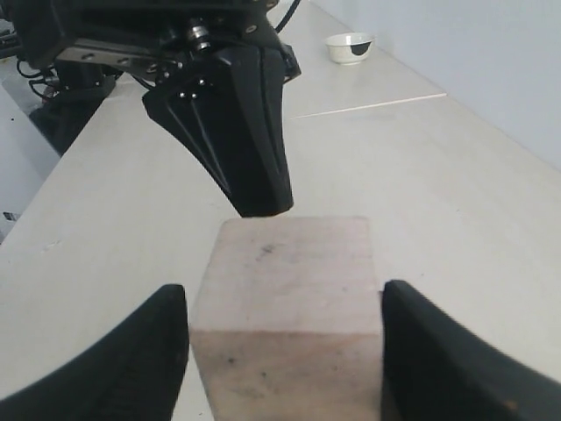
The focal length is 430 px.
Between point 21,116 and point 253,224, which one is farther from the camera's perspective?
point 21,116

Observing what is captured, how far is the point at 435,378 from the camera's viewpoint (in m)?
0.085

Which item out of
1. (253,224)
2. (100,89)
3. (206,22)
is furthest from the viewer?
(100,89)

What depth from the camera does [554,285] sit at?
0.389 meters

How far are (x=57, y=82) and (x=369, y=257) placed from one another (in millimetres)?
1188

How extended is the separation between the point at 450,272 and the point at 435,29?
1.876ft

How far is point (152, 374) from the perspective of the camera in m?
0.092

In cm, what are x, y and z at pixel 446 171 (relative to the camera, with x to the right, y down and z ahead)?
(22.2, -3.0, 57.6)

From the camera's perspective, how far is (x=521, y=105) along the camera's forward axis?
602mm

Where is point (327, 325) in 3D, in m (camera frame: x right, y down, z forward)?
(0.010, 0.027, 0.088)

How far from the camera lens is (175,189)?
61.4 centimetres

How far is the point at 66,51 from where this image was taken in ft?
0.454

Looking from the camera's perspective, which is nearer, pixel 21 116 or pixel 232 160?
pixel 232 160

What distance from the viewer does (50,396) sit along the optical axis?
68 mm

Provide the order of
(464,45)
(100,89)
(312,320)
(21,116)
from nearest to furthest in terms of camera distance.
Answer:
(312,320) < (464,45) < (100,89) < (21,116)

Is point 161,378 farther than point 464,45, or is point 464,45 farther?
point 464,45

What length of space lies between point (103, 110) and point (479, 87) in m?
0.755

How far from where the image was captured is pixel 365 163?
620 millimetres

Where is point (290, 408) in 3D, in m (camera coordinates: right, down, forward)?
(0.003, 0.049, 0.099)

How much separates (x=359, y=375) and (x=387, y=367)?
2.3 cm

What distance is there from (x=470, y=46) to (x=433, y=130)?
156 millimetres

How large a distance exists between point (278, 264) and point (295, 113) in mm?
733

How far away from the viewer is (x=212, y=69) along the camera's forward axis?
17.4 centimetres
